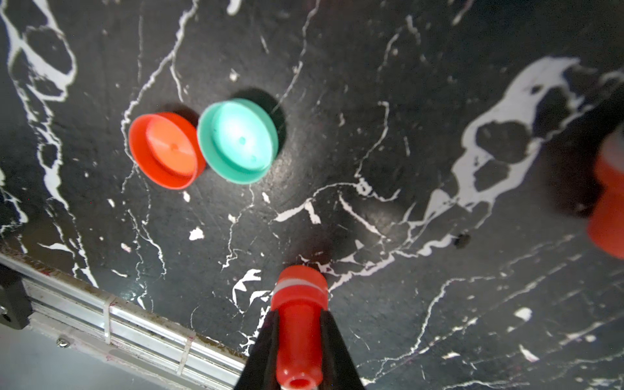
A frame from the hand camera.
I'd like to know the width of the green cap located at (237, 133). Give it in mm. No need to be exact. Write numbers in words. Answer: Twenty-eight millimetres
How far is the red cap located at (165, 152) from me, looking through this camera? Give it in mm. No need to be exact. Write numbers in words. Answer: Eighty-four millimetres
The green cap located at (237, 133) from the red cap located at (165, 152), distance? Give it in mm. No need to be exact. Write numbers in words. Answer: Thirty-two millimetres
